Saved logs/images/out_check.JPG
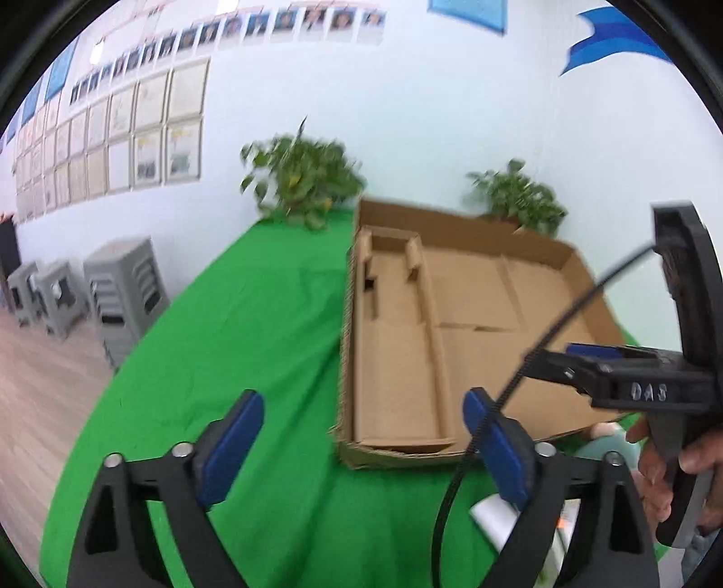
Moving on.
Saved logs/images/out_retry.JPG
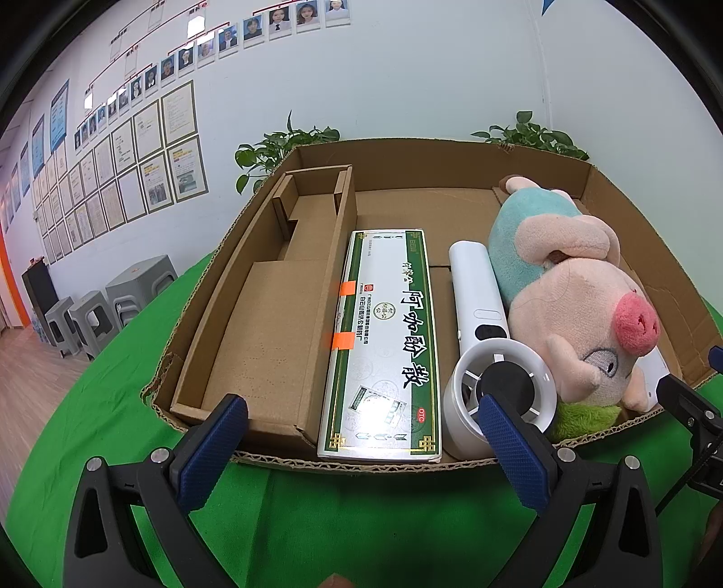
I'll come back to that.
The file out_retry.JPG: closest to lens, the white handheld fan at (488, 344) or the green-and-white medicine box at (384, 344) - the white handheld fan
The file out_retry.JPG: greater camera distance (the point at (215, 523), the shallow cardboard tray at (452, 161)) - the shallow cardboard tray at (452, 161)
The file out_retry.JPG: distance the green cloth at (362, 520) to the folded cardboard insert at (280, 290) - 0.145 m
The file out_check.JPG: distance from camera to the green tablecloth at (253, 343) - 0.401 m
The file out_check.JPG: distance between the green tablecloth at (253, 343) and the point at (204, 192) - 1.135 m
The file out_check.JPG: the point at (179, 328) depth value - 0.403 m
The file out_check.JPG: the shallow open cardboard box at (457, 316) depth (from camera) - 0.401 m
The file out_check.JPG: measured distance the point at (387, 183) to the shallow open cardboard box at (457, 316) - 0.963 m
